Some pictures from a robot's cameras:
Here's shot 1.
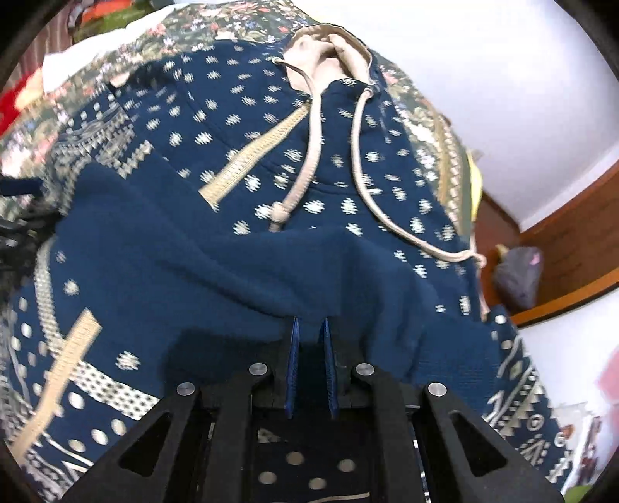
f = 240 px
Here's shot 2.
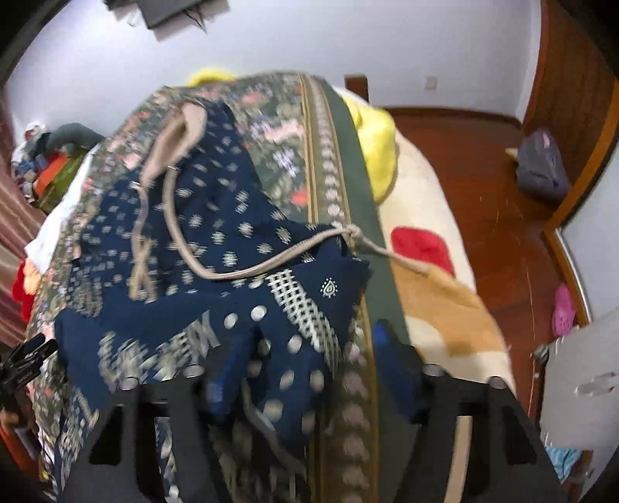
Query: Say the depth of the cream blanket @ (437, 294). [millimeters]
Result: 174 millimetres.
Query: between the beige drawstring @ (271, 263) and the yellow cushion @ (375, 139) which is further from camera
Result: The yellow cushion.
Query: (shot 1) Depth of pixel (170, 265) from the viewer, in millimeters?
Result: 101 millimetres.
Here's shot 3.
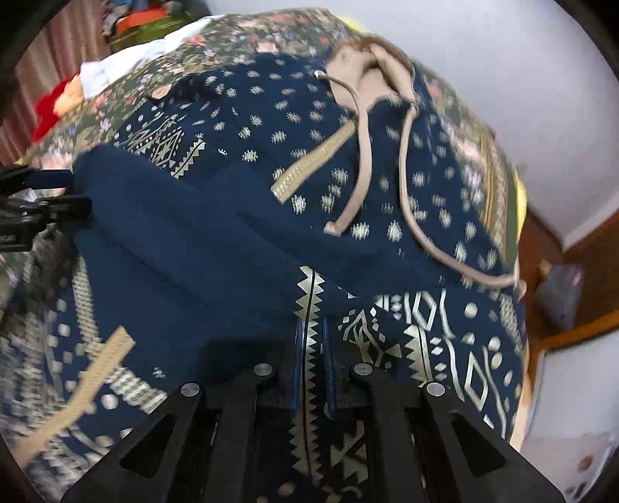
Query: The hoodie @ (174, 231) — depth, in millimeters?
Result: 113 millimetres.
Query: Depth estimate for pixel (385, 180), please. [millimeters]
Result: 153 millimetres.
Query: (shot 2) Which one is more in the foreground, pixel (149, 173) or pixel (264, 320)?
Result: Pixel (264, 320).
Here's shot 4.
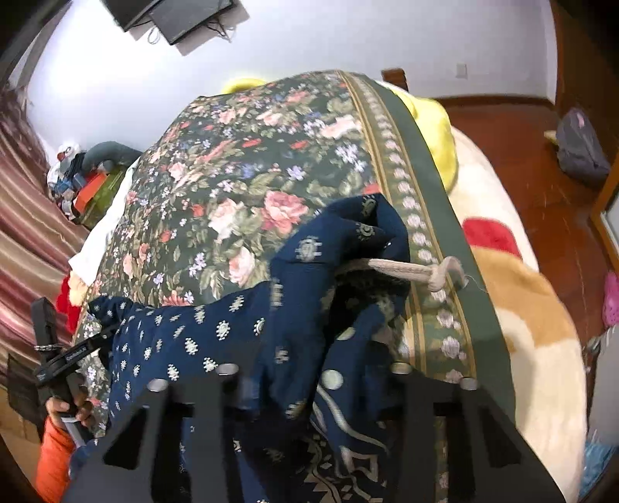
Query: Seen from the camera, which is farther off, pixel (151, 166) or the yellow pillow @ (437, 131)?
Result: Pixel (151, 166).
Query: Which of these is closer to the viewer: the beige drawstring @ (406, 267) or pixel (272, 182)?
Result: The beige drawstring @ (406, 267).
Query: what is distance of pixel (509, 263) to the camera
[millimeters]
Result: 144 millimetres.
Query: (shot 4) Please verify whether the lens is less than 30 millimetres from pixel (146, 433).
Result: Nope.
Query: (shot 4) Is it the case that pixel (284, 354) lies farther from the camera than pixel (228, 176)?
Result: Nope.
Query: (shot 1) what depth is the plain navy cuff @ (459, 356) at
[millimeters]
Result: 106 millimetres.
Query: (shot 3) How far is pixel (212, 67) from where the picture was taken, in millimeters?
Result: 181 millimetres.
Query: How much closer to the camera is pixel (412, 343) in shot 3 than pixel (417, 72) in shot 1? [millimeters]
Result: 787 millimetres.
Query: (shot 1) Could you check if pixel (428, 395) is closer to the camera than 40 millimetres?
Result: Nope.
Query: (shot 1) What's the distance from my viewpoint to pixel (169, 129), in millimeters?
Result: 141 millimetres.
